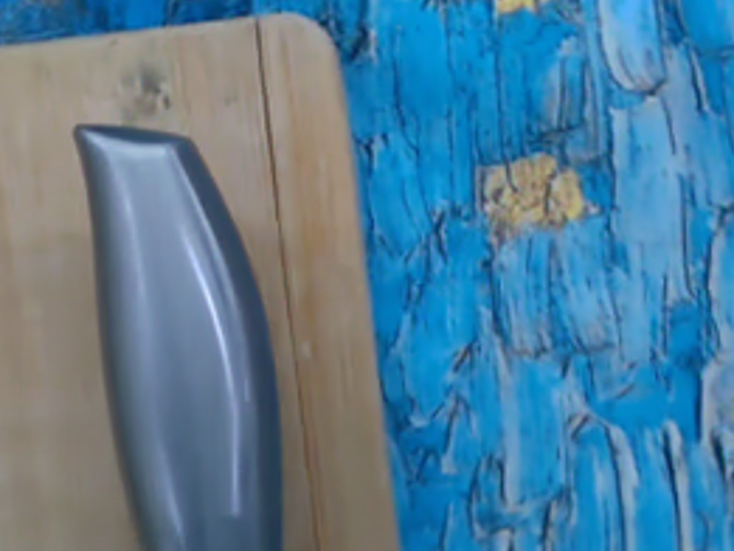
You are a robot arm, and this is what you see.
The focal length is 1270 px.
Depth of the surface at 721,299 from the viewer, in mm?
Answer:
302 mm
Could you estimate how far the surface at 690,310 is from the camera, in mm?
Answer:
302 mm
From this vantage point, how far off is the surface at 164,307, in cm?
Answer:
16 cm
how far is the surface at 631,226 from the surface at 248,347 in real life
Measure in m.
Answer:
0.15 m
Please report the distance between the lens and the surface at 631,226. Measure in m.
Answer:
0.30 m
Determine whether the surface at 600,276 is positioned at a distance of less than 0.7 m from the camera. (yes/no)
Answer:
Yes
